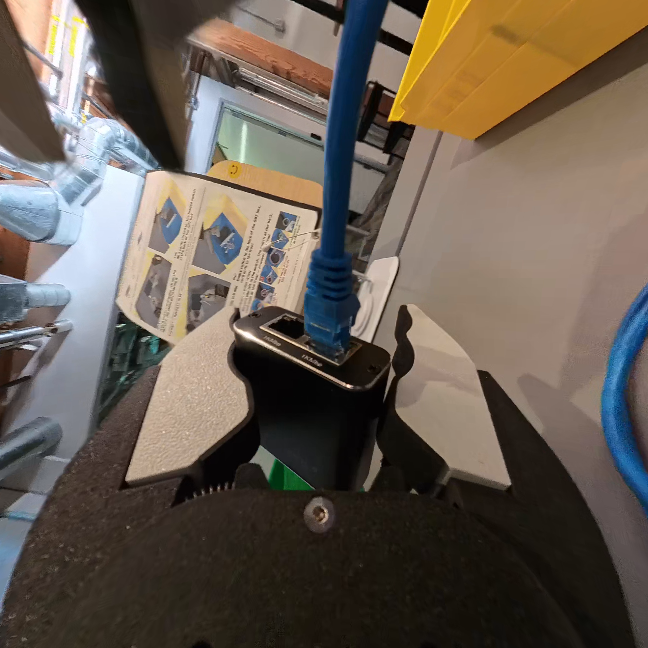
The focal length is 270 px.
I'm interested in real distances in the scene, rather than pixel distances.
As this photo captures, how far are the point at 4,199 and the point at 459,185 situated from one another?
282.8 cm

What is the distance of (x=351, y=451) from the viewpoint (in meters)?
0.086

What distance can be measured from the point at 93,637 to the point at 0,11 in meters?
0.110

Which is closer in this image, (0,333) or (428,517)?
(428,517)

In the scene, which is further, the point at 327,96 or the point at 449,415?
the point at 327,96

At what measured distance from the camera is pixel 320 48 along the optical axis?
4.112m

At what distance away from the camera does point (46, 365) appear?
261.6 centimetres

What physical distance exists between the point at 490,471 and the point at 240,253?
1.452ft

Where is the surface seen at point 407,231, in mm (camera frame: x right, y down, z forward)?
(141, -156, 460)

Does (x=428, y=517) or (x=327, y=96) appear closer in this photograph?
(x=428, y=517)

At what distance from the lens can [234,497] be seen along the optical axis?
0.052 metres

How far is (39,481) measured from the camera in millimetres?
2681

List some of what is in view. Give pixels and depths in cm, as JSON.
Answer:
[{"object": "clipboard", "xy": [217, 252], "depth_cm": 44.9}, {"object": "black switch", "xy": [312, 371], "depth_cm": 8.0}, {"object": "blue ethernet plug", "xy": [329, 308], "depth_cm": 7.2}, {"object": "yellow bin", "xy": [508, 63], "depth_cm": 20.3}]

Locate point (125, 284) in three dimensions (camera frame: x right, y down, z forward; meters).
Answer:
(-0.412, -0.082, 0.564)

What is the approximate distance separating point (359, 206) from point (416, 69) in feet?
15.644

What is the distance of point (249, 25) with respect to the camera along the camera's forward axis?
13.098ft

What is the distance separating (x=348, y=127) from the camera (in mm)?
61

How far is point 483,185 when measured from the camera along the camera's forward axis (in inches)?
10.79
